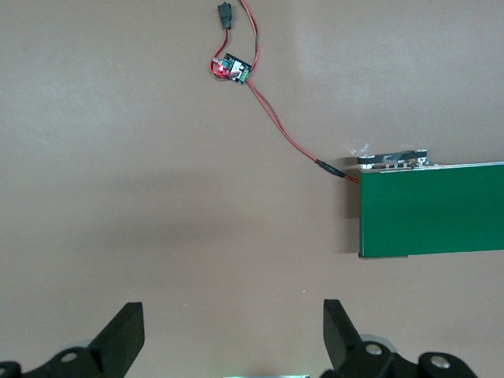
**From the wrist camera view, how far is the small circuit board at (235, 67) from the fingertips?
A. 45.0 centimetres
B. 93.5 centimetres
C. 134.7 centimetres
D. 64.9 centimetres**
A

